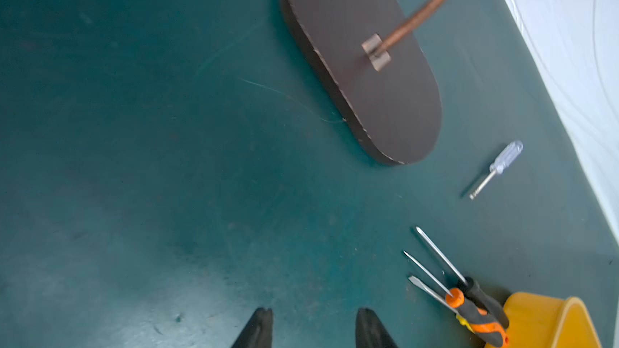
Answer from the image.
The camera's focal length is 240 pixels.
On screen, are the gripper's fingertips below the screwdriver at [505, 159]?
yes

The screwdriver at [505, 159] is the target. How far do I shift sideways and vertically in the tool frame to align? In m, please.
0.268 meters right / 0.033 meters down

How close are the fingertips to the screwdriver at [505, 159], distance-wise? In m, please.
approx 0.374 meters

